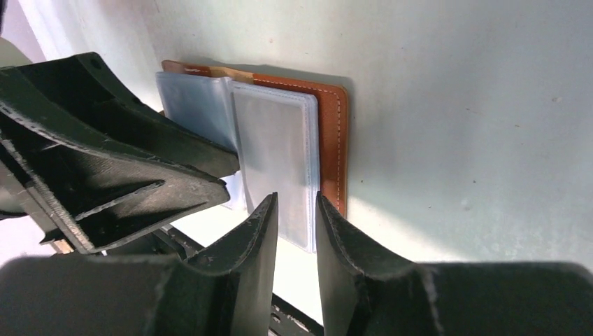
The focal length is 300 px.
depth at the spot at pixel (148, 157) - 15.9 cm
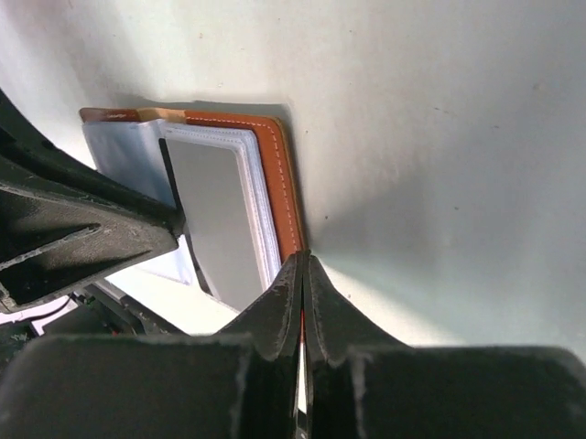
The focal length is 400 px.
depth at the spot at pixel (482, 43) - 8.2 cm
